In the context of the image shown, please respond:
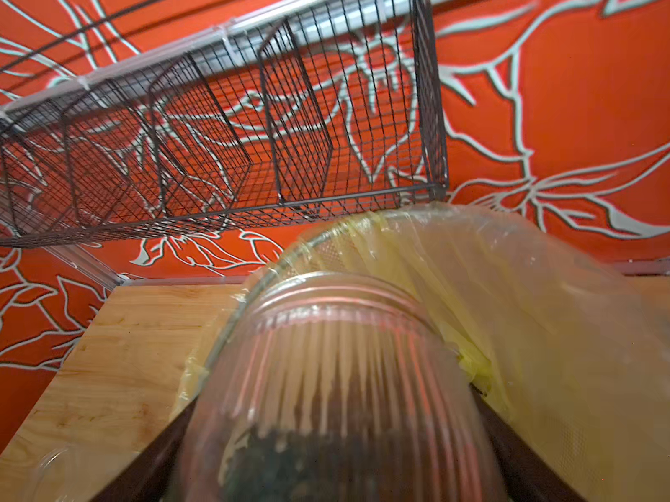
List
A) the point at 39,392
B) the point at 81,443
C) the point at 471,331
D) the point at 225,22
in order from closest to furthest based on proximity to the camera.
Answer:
the point at 471,331 < the point at 225,22 < the point at 81,443 < the point at 39,392

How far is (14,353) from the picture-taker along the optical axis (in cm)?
60.1

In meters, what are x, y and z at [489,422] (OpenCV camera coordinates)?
(0.039, 0.040, 0.071)

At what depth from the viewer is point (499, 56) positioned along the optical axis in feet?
0.860

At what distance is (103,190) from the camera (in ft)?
1.654

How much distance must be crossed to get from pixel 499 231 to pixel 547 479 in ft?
0.431

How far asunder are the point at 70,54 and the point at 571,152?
596mm

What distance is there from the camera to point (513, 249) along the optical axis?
15.6 cm

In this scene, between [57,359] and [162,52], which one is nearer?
[162,52]

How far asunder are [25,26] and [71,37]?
5.2 centimetres

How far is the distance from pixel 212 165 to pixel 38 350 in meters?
0.617

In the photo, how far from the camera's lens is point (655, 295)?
0.381m

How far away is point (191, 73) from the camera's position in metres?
0.292

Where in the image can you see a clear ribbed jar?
(335, 357)

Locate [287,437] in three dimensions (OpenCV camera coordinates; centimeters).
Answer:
(-1.0, 3.6, 5.8)

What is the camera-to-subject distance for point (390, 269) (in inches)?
9.15

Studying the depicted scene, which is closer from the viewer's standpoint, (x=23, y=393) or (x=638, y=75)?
(x=638, y=75)

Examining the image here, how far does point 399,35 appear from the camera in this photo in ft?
0.857
